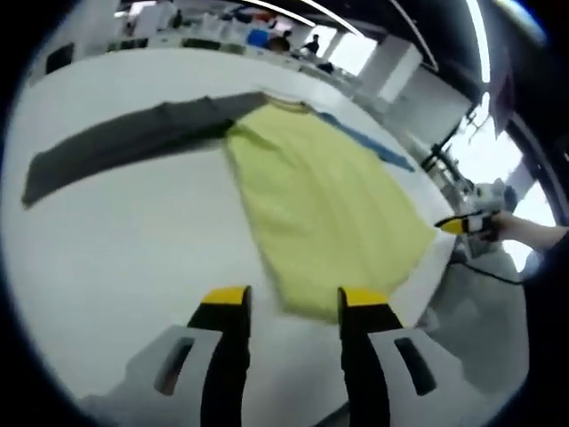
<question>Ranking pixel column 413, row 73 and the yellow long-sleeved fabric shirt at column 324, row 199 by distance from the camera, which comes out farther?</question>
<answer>Pixel column 413, row 73.</answer>
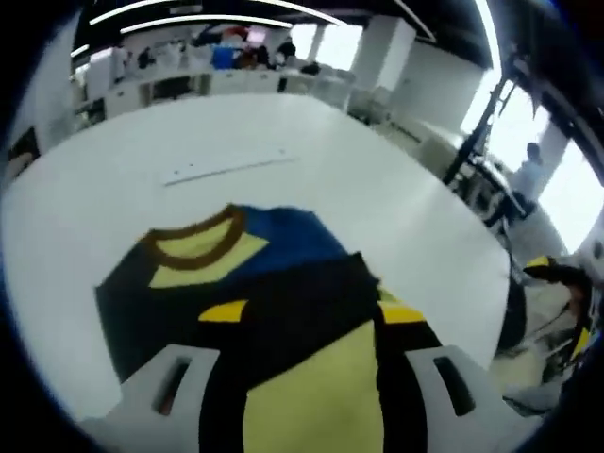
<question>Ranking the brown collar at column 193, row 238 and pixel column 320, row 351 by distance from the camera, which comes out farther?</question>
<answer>The brown collar at column 193, row 238.</answer>
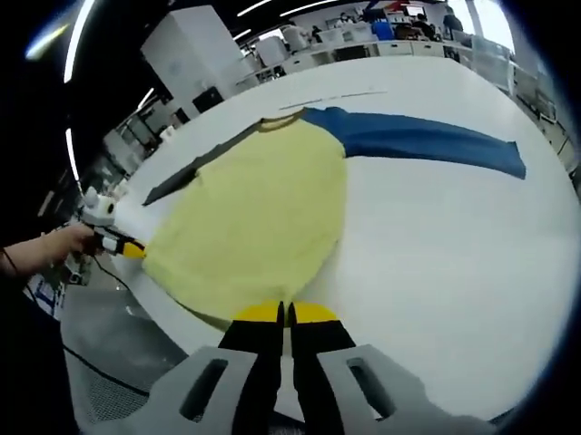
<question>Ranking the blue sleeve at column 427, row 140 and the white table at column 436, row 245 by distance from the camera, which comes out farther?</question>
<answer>The blue sleeve.</answer>
